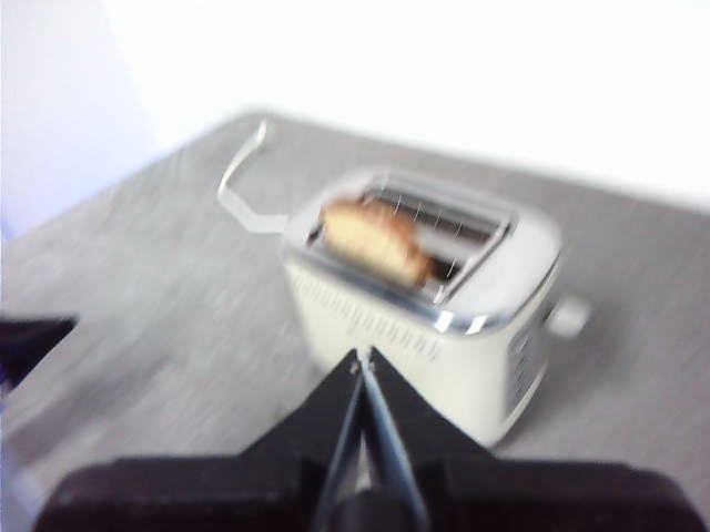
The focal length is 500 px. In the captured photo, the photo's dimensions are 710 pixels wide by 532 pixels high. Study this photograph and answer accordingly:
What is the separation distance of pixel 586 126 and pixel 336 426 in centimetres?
77.8

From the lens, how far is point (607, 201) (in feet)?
2.44

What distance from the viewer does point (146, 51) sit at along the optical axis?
1.28 m

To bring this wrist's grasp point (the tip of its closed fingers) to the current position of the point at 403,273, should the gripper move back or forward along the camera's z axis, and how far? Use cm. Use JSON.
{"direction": "forward", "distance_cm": 29.4}

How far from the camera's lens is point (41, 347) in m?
0.50

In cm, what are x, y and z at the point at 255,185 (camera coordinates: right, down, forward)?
(-20.3, -14.8, 93.9)

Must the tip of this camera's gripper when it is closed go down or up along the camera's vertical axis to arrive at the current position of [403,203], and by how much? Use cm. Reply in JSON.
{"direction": "up", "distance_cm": 9.1}

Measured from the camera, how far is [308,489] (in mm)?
62

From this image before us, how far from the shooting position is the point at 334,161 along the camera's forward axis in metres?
0.96

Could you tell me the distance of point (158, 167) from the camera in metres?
1.05

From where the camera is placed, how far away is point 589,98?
28.31 inches

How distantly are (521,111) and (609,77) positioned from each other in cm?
14.1

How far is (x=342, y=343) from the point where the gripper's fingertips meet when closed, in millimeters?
380

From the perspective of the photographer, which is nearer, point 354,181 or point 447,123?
point 354,181

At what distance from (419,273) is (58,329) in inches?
14.68

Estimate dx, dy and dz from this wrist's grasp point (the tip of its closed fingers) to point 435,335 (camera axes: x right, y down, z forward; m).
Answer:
(0.054, 0.025, 0.263)

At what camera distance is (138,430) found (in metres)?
0.56

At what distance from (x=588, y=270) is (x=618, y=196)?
0.18m

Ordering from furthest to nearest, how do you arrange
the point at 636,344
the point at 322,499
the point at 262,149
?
the point at 262,149 > the point at 636,344 > the point at 322,499

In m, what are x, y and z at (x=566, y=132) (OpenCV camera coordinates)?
(0.312, -0.204, 0.774)

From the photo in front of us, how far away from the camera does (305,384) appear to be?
574 millimetres

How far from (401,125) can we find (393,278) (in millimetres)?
632

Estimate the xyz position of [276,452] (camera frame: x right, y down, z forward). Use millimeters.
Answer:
(-14, 30, 80)

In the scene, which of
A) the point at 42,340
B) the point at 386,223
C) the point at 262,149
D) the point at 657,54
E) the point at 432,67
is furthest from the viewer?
the point at 262,149

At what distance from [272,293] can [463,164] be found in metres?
0.42

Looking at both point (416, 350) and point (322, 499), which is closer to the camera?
point (322, 499)

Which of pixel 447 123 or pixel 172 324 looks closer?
pixel 172 324
